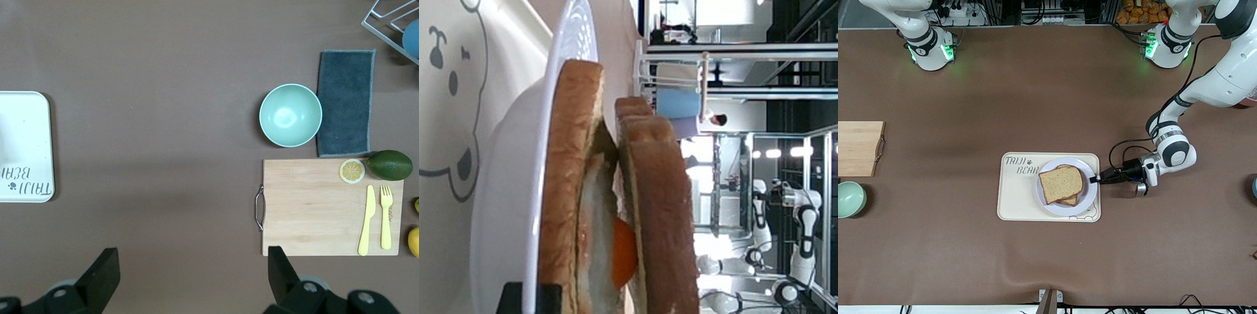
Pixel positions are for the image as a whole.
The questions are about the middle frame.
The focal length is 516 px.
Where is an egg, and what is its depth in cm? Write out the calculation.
Position in the image: (622, 252)
Edges: (624, 220), (624, 286)
Apparent span = 286 - 220 = 66 px
Real span ≈ 2.5 cm
Distance = focal length * real span / apparent span = 516 * 2.5 / 66 = 19.5 cm
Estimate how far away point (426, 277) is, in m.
0.200
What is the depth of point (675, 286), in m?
0.176
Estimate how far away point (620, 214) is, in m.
0.207
